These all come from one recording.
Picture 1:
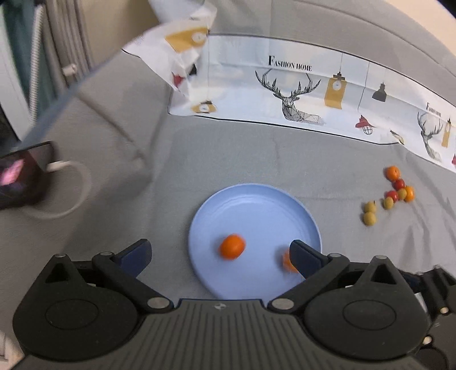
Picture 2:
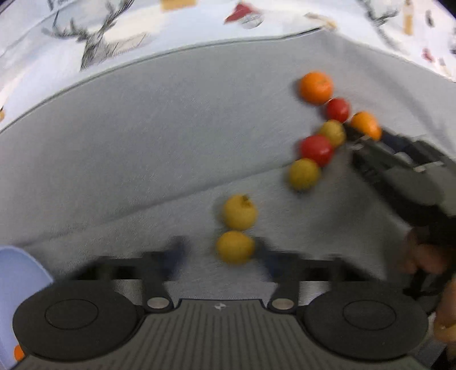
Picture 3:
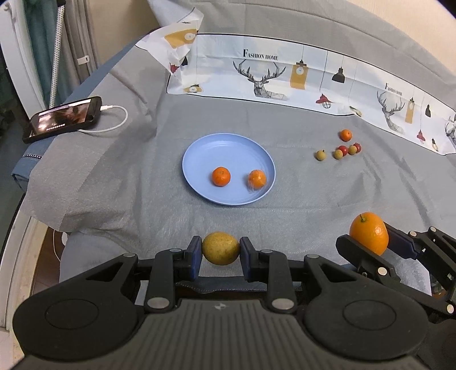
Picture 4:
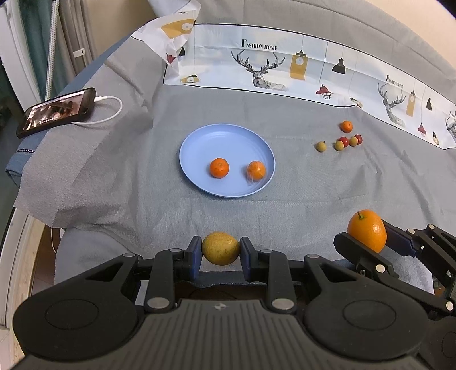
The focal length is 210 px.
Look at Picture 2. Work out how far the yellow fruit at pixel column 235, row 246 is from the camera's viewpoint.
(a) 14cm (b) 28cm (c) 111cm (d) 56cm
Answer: (a)
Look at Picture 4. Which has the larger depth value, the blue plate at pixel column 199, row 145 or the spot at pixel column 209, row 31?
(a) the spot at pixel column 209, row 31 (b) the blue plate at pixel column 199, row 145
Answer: (a)
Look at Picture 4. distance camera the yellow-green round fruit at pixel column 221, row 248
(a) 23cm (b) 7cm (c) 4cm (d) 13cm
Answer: (d)
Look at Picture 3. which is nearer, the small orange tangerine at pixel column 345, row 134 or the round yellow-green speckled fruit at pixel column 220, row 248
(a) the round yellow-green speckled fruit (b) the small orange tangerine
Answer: (a)
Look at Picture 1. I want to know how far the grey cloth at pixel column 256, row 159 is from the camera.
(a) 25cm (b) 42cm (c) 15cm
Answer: (b)
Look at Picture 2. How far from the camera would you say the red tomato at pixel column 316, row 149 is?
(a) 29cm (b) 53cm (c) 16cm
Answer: (c)
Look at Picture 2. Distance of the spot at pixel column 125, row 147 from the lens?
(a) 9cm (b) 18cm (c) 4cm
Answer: (b)
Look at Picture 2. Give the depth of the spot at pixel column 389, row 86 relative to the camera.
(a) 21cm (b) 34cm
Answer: (a)
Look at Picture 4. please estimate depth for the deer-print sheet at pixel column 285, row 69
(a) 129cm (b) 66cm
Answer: (b)
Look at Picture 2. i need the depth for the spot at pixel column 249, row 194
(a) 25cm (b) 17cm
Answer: (b)
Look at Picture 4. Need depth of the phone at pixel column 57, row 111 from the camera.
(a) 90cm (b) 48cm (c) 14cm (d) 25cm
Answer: (d)
